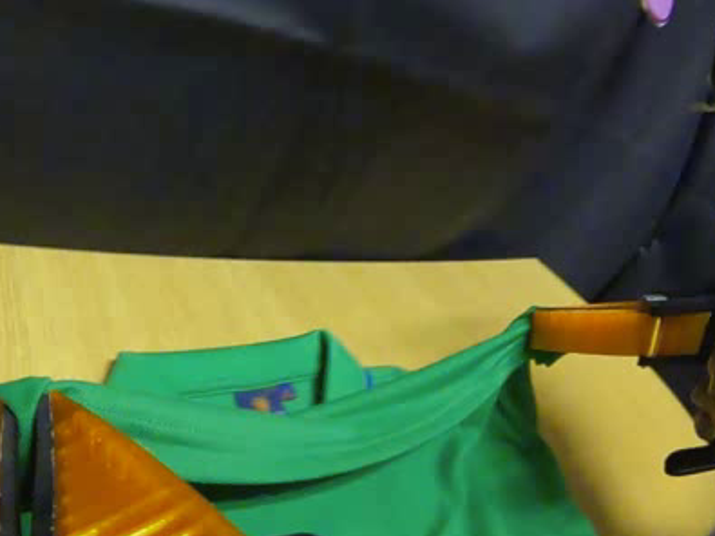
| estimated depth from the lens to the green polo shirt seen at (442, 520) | 27.4cm |
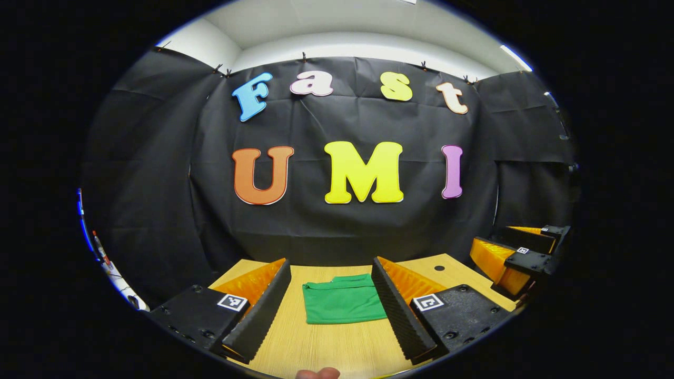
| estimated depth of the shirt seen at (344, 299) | 43.8cm |
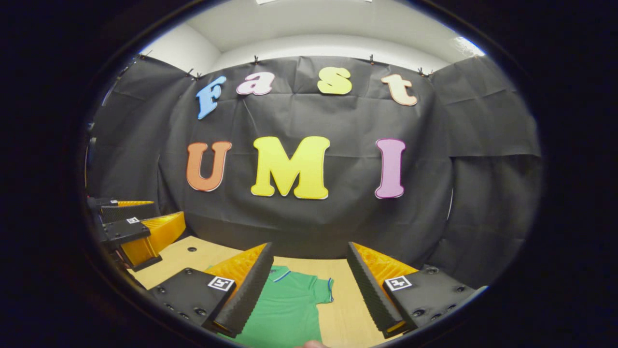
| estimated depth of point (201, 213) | 66.9cm |
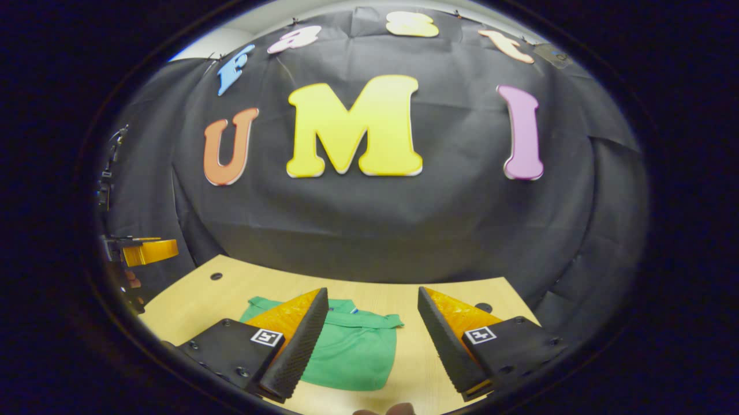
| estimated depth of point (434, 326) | 9.3cm |
